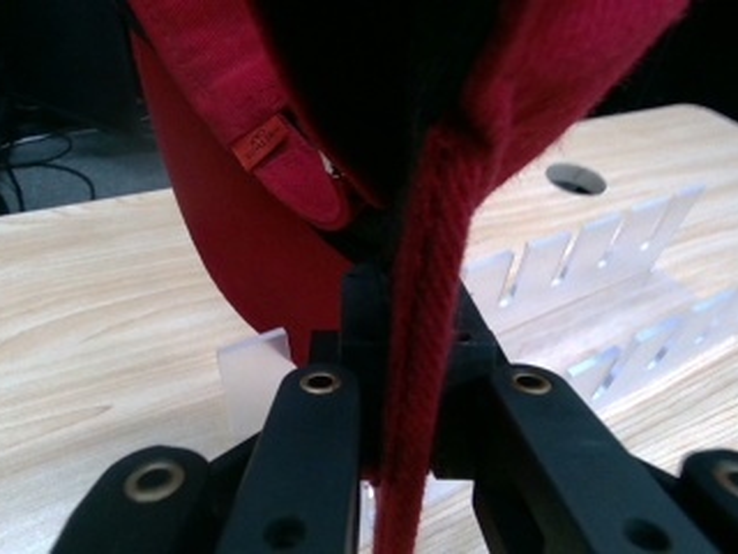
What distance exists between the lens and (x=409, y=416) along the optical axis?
0.245ft

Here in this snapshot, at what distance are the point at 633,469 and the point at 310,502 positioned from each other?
37 mm

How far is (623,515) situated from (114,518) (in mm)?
53

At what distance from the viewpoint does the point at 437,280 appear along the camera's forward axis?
6.7 cm

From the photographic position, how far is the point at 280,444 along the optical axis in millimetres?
61

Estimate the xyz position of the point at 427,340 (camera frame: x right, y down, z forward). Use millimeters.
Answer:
(8, 9, 70)

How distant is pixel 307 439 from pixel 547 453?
1.15 inches

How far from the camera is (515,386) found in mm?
76

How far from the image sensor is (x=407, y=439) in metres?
0.076

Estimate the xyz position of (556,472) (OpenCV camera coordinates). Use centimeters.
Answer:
(2.2, 2.2, 5.8)

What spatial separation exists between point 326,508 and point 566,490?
26 mm

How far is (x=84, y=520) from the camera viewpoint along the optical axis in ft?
0.166

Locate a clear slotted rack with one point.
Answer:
[605,245]

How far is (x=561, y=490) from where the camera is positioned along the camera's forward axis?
56 millimetres

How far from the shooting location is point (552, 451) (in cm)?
6.2
